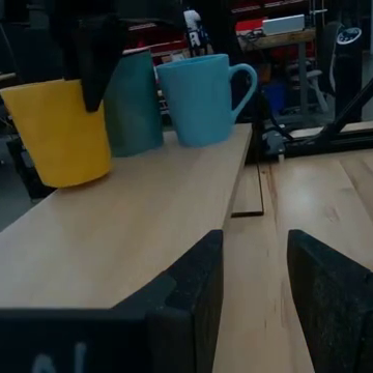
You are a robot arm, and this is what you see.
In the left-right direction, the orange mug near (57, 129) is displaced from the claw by 7 inches left.
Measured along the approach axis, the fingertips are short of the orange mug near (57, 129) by 8 inches.
